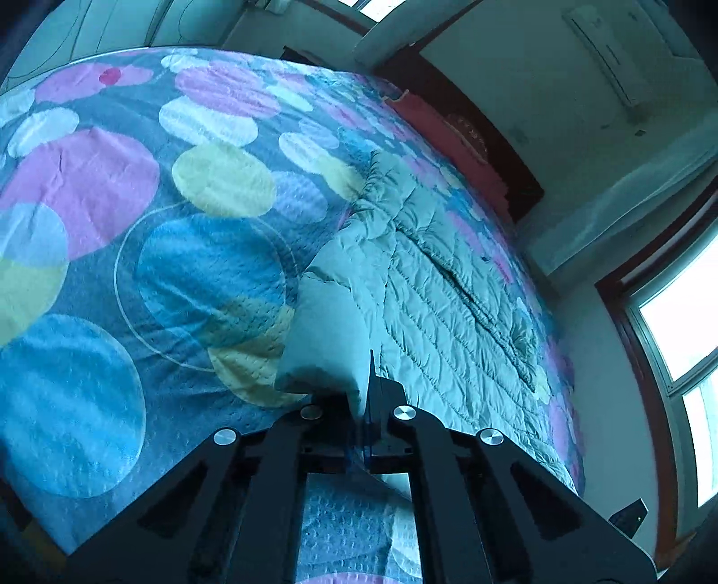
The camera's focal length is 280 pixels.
**Question:** How much deeper does the spot at pixel (463, 125) sit in the image than the bedspread at (135, 252) in cm? Roughly is fine.
**Answer:** about 115 cm

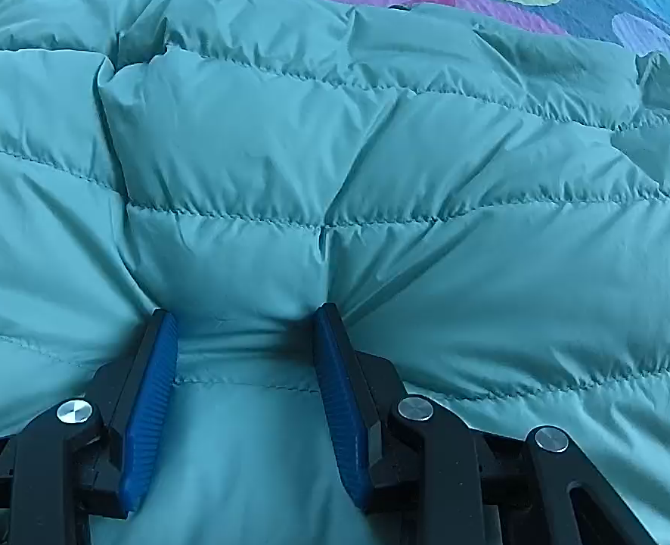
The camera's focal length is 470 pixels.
**Question:** How much deeper does the spot at pixel (485, 84) sit in the image than the spot at pixel (251, 461) in cm? Roughly is fine.
**Answer:** about 5 cm

